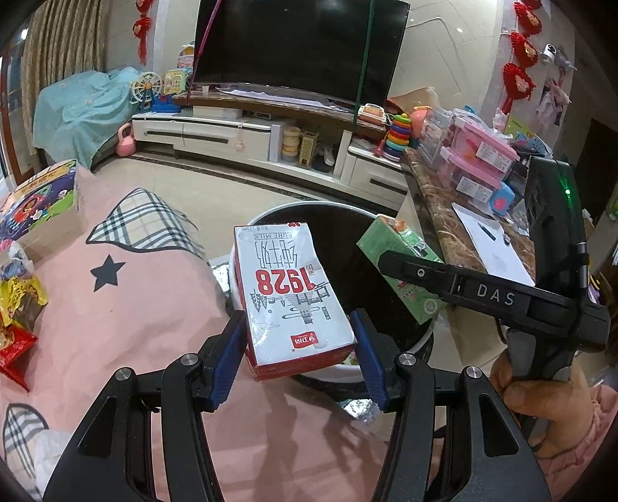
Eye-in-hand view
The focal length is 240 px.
Question: Is the white milk carton @ (299, 326) narrow enough for a parallel gripper with a 20 millimetres stroke?
Answer: No

Question: Picture-wise, does getting the green milk carton @ (387, 234) to the white milk carton @ (299, 326) require moving it down or up?
Answer: Down

Question: Seen from the wrist camera, is moving the pink cloth @ (280, 441) toward the green milk carton @ (387, 234) a move to the right or to the left?
Answer: Right

Question: If the white milk carton @ (299, 326) is the reference, is the green milk carton @ (387, 234) farther from the camera or closer?
Answer: Farther

Question: On the screen, which way vertically is the pink cloth @ (280, 441) from the white milk carton @ (299, 326)? Up or down?
Answer: Down

